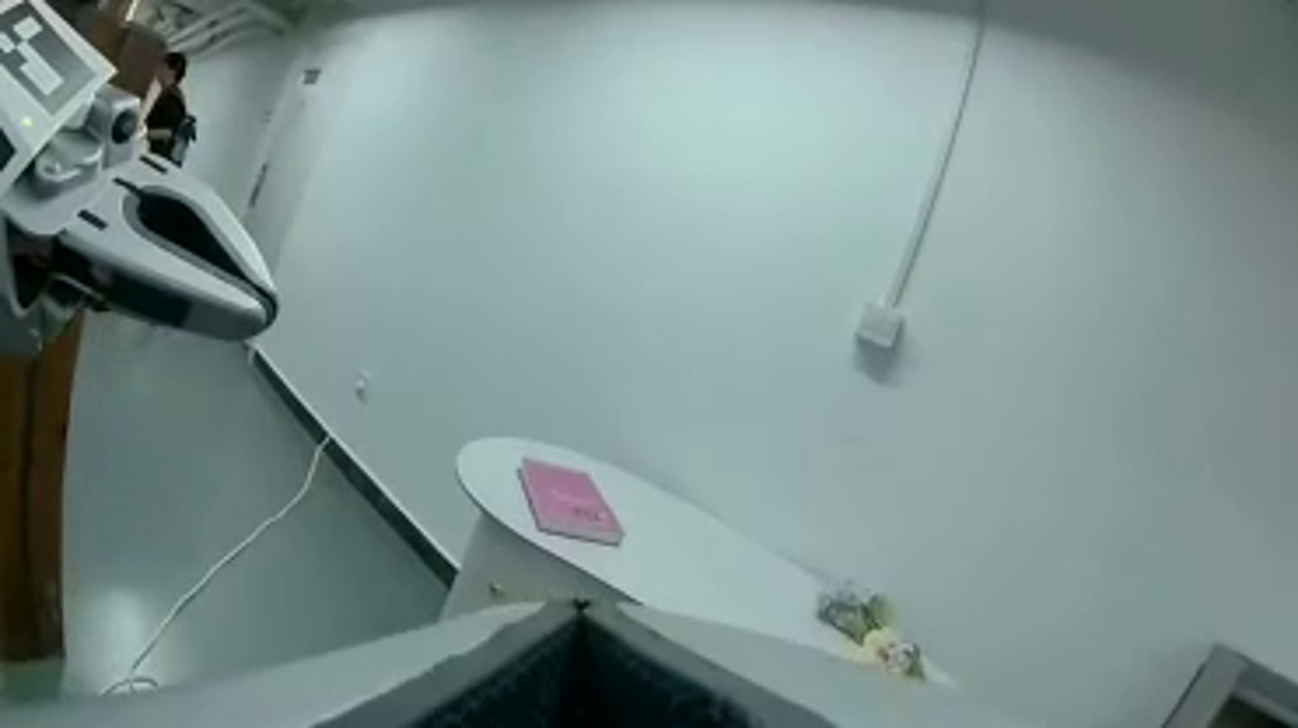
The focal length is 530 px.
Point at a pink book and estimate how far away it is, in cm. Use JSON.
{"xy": [568, 505], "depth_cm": 93.8}
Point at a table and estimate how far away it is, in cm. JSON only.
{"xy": [655, 533], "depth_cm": 103.3}
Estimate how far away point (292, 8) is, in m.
3.041
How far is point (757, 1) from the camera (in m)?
1.364
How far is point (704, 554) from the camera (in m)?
1.022
